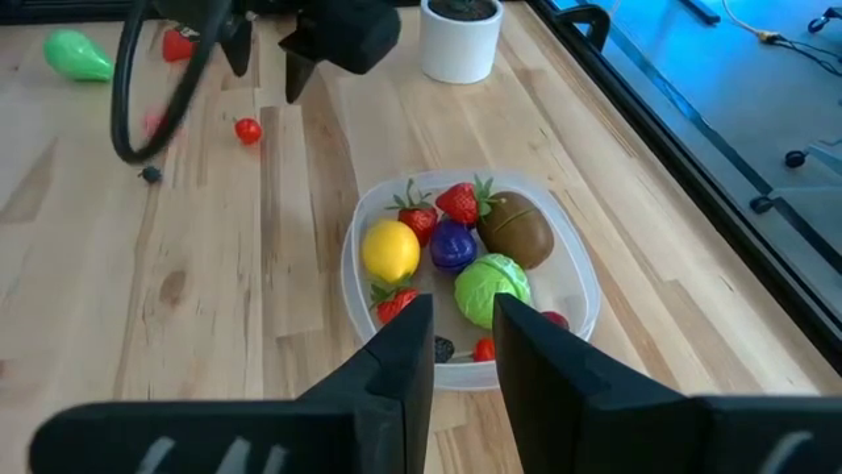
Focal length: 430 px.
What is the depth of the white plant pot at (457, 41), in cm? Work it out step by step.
Real span ≈ 9.0 cm
Edges: (420, 42), (496, 42)
Span in the image = 496 - 420 = 76 px
Depth = focal length × real span / span in the image = 430 × 9.0 / 76 = 50.9 cm
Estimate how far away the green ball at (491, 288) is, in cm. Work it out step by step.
Real span ≈ 5.1 cm
Edges: (459, 308), (522, 270)
Span in the image = √((522 - 459)² + (308 - 270)²) = 74 px
Depth = focal length × real span / span in the image = 430 × 5.1 / 74 = 29.6 cm
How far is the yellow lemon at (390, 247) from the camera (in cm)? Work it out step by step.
Real span ≈ 4.6 cm
Edges: (390, 220), (390, 282)
Span in the image = 282 - 220 = 62 px
Depth = focal length × real span / span in the image = 430 × 4.6 / 62 = 31.9 cm
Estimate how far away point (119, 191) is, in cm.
37.8
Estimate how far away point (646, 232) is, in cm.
39.3
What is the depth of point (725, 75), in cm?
249.1
